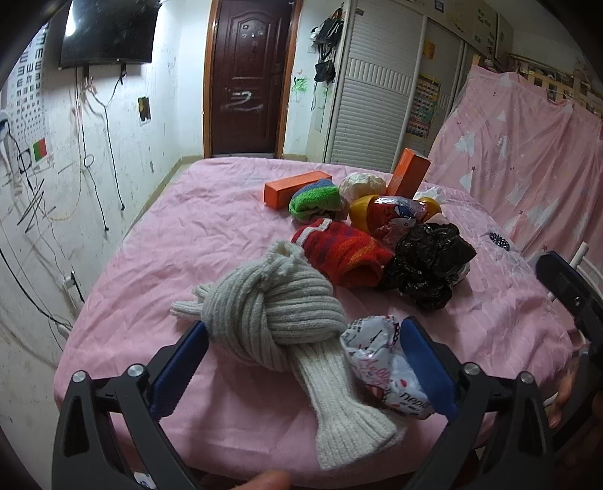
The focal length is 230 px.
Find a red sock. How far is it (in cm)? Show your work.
Location: (343, 253)
Opposite edges: (305, 225), (380, 281)
Size in the image = √((380 - 305)² + (281 - 225)²) = 94 px
Physical size ≈ 6.9 cm
Depth = focal length · physical size / size in the image = 230 · 6.9 / 94 = 16.9 cm
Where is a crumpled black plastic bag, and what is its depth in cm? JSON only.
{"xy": [430, 260], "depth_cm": 14.5}
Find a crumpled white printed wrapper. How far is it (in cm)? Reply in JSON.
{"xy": [381, 366], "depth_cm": 8.7}
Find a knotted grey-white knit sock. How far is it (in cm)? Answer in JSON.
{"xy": [279, 332], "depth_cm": 10.0}
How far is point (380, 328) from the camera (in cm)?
10.2
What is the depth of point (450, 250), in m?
0.138
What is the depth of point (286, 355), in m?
0.107
